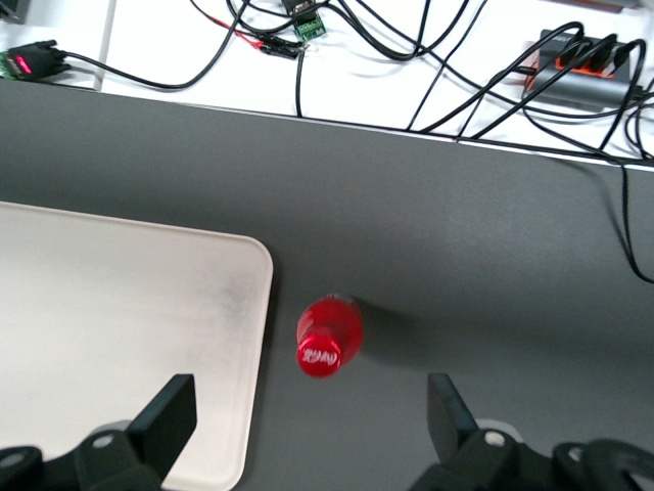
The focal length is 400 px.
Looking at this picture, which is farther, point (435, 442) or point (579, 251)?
point (579, 251)

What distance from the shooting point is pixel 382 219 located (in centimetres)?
41.5

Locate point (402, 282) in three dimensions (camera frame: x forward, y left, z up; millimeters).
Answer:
(410, -73, -38)

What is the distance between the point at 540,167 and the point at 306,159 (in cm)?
24.7

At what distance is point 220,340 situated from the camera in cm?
41.4

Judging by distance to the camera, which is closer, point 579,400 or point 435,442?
point 435,442

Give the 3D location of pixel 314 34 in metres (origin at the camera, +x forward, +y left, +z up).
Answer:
(0.435, 0.020, 0.235)

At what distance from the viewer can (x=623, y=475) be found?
8.2cm

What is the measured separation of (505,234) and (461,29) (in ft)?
0.759

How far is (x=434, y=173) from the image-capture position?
415 millimetres

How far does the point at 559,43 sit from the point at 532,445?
410mm

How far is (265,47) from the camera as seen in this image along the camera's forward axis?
0.436 metres

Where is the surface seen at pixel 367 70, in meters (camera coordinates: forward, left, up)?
(0.433, -0.039, 0.194)

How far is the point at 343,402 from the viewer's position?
40.5cm

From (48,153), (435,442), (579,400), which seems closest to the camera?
(435,442)

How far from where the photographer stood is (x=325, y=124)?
42.3 cm

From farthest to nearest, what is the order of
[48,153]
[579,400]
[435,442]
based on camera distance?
[48,153]
[579,400]
[435,442]

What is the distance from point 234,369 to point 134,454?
1.100 feet

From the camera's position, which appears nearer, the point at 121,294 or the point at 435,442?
the point at 435,442

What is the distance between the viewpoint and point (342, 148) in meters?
0.420

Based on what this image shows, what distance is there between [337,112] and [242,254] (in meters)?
0.186

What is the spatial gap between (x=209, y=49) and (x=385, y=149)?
23.0 cm

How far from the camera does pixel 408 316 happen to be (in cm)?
40.8
